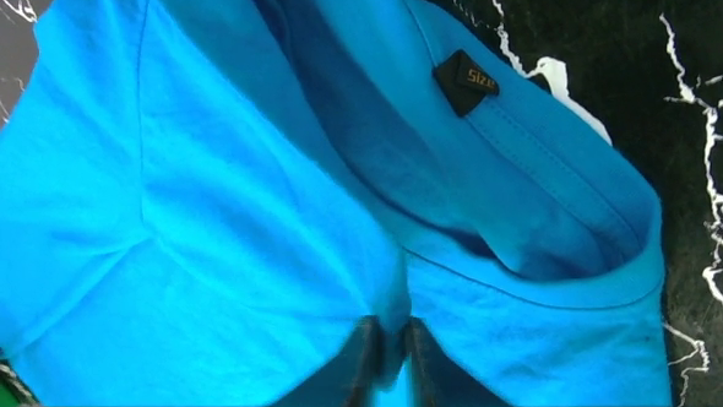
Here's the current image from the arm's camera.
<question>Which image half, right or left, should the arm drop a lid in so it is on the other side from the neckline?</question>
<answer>left</answer>
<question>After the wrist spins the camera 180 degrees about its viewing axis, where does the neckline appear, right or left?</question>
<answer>left</answer>
